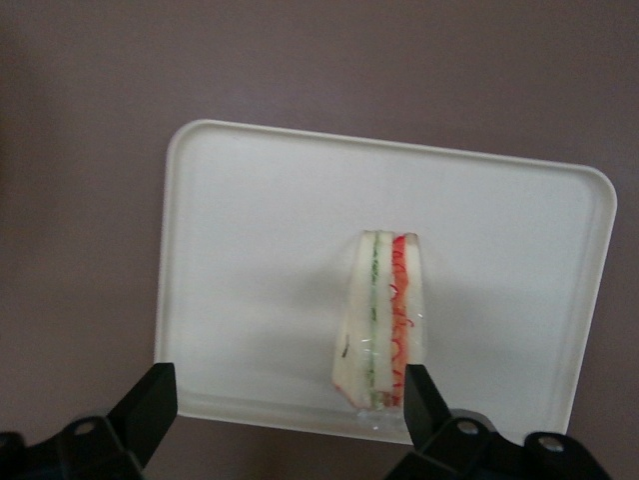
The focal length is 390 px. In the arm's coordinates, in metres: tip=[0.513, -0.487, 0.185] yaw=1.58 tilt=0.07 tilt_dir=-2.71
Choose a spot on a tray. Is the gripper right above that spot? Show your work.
Tray: at (260, 250)
Where the gripper would land: (313, 281)
Gap right in the image: about -0.047 m
Gap up in the image: about 0.028 m
Image right, in the arm's axes = (cos(yaw), sin(yaw)) = (cos(1.58), sin(1.58)) = (-0.009, 1.000)
Image up, in the arm's axes = (-sin(yaw), cos(yaw)) = (-1.000, -0.009)
Move = gap right * image right + gap up * image up = -0.047 * (-0.009, 1.000) + 0.028 * (-1.000, -0.009) = (-0.028, -0.047) m
New position = tip + move = (0.513, -0.487) + (-0.028, -0.047) = (0.485, -0.534) m
Length of the move = sqrt((-0.028)^2 + (-0.047)^2) = 0.055 m
Lined up (within 0.02 m)? 0.055 >= 0.02, so no
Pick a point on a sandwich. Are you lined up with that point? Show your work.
Sandwich: at (384, 310)
Where the gripper would land: (313, 281)
Gap right in the image: about 0.050 m
Gap up in the image: about 0.001 m
Image right, in the arm's axes = (cos(yaw), sin(yaw)) = (cos(1.58), sin(1.58)) = (-0.009, 1.000)
Image up, in the arm's axes = (-sin(yaw), cos(yaw)) = (-1.000, -0.009)
Move = gap right * image right + gap up * image up = 0.050 * (-0.009, 1.000) + 0.001 * (-1.000, -0.009) = (-0.001, 0.050) m
New position = tip + move = (0.513, -0.487) + (-0.001, 0.050) = (0.512, -0.437) m
Length of the move = sqrt((-0.001)^2 + 0.050^2) = 0.050 m
Lined up (within 0.02 m)? 0.050 >= 0.02, so no
